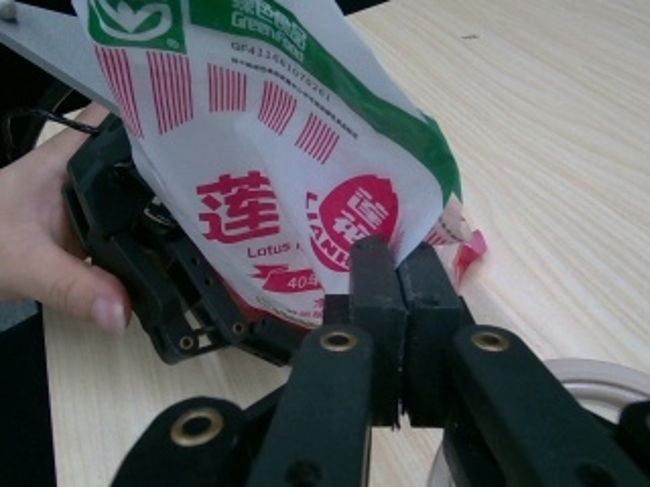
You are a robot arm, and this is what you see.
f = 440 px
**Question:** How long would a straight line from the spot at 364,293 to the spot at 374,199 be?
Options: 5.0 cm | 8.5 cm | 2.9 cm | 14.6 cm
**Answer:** 2.9 cm

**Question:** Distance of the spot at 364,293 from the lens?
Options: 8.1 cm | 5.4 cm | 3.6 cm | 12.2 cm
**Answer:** 8.1 cm

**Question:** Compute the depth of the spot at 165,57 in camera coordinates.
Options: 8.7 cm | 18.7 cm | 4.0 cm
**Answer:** 8.7 cm

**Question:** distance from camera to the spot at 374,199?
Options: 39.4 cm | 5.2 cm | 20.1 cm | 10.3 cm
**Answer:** 10.3 cm

